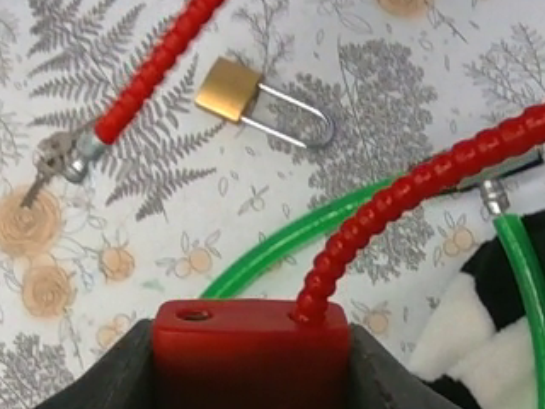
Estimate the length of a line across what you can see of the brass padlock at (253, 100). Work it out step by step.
Real size: about 7.4 cm
Opposite edges: (205, 79), (333, 136)
Size in the image = sqrt((333 - 205)^2 + (136 - 79)^2) = 140 px
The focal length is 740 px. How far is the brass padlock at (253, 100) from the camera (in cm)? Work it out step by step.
Depth = focal length * real size / size in the image = 740 * 7.4 / 140 = 39.1 cm
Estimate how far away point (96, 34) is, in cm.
41.8
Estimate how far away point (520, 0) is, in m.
0.39
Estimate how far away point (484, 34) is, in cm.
39.2
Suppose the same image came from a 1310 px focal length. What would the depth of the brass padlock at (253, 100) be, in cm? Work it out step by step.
Depth = focal length * real size / size in the image = 1310 * 7.4 / 140 = 69.2 cm
